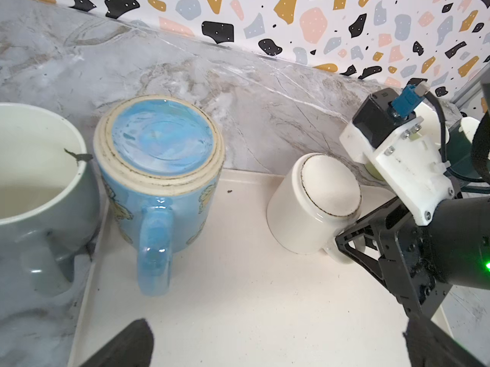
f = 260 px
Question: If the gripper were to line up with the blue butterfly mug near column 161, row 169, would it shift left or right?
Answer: Left

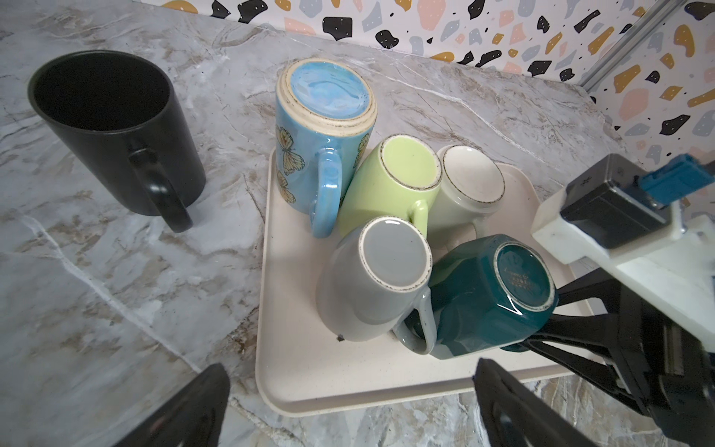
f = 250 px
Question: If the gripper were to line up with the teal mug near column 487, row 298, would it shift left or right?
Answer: Right

